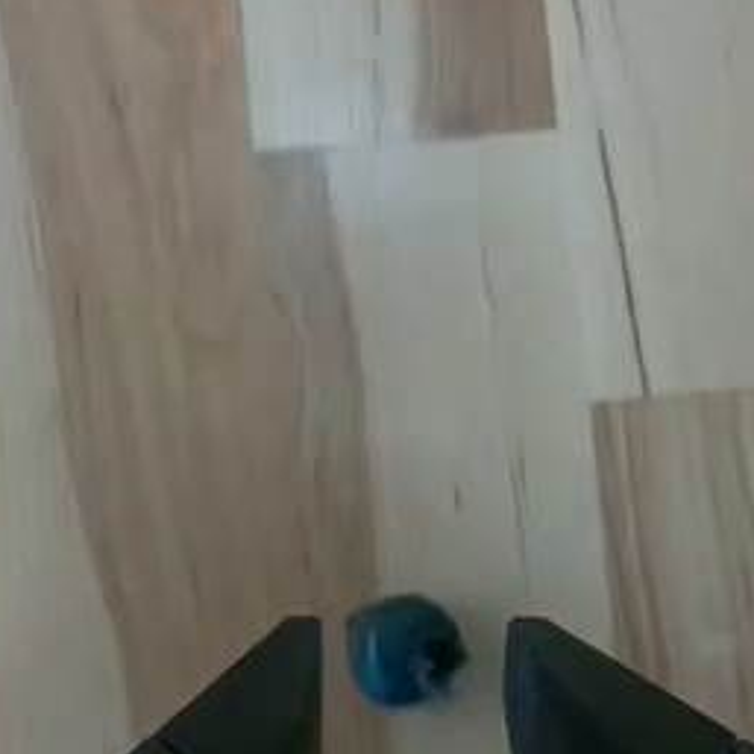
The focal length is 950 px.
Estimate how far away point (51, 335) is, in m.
0.13
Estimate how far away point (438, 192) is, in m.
0.14
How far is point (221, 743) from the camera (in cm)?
7.3
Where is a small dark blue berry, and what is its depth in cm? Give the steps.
Position in the image: (406, 652)
Edge pixels: (349, 665), (460, 637)
Apparent size = √((460 - 349)² + (665 - 637)²) = 114 px
True size ≈ 1.5 cm
Distance = focal length · true size / apparent size = 950 · 1.5 / 114 = 12.5 cm
